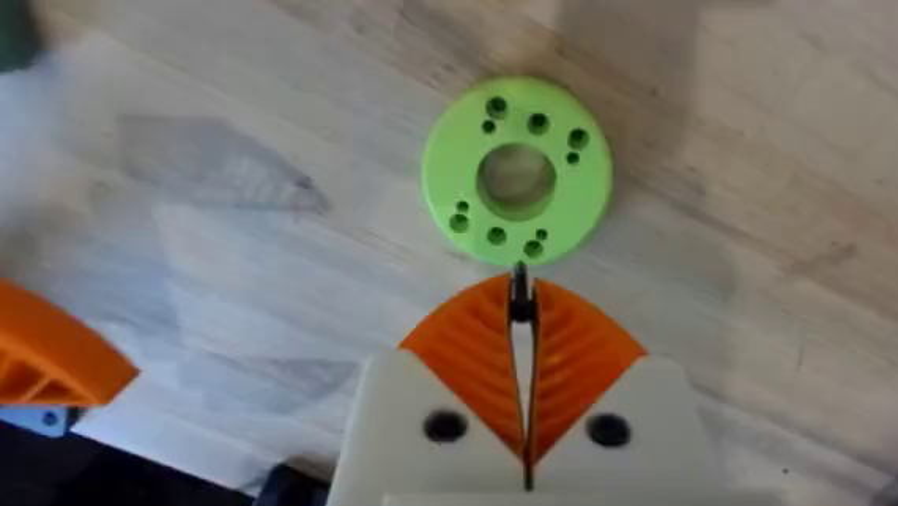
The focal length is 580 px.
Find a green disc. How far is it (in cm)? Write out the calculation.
Pixel: (515, 155)
Edges: (452, 107), (583, 239)
Span in pixels = √((583 - 452)² + (239 - 107)²) = 186 px
Real span ≈ 8.7 cm
Distance from the camera = focal length · real span / span in pixels = 580 · 8.7 / 186 = 27.1 cm
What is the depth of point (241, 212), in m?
0.304
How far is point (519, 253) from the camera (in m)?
0.282
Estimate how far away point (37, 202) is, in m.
0.307
